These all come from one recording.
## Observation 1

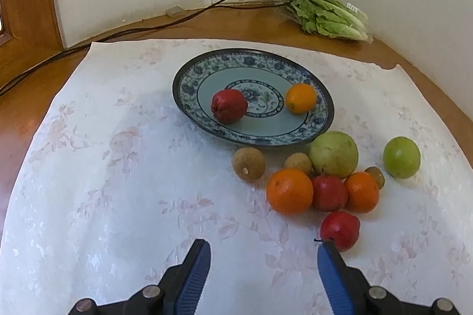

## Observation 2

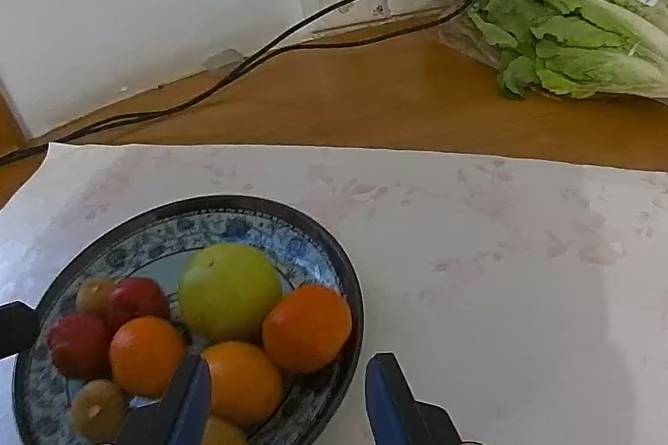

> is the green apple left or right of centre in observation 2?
left
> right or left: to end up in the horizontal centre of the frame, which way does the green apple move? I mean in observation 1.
left
